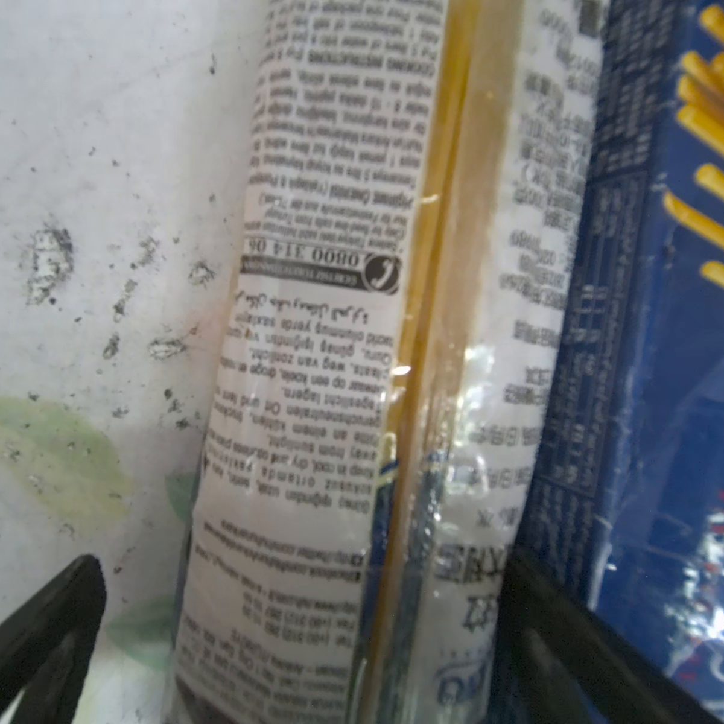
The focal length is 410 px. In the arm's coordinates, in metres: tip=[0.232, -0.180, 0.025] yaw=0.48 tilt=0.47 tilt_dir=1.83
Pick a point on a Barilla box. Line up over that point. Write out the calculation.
Barilla box: at (722, 390)
Where the gripper would land: (299, 584)
Offset right in the picture ≈ 0.082 m
Offset up in the picture ≈ 0.042 m
Picture right, in the arm's axes = (cos(yaw), sin(yaw)) = (cos(0.48), sin(0.48)) = (0.887, 0.462)
Picture up, in the arm's axes = (-sin(yaw), cos(yaw)) = (-0.462, 0.887)
Move = offset right × picture right + offset up × picture up = 0.082 × (0.887, 0.462) + 0.042 × (-0.462, 0.887) = (0.053, 0.075) m
Goal = tip + move = (0.232, -0.180) + (0.053, 0.075) = (0.285, -0.105) m
Length of the move = √(0.053² + 0.075²) = 0.092 m
Lined up before the move (within 0.02 m)? 0.092 ≥ 0.02, so no
